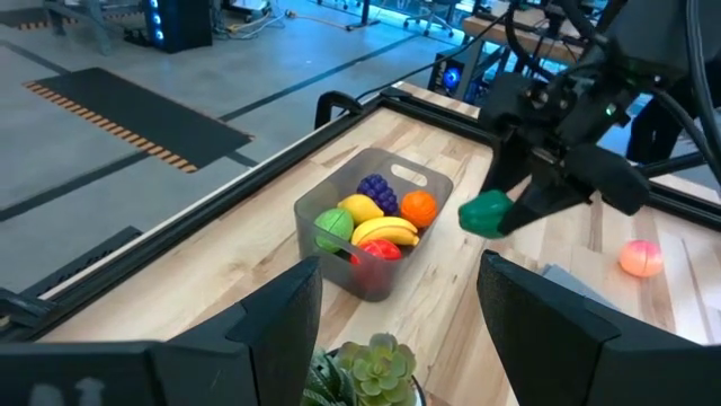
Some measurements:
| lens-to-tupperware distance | 0.40 meters. |
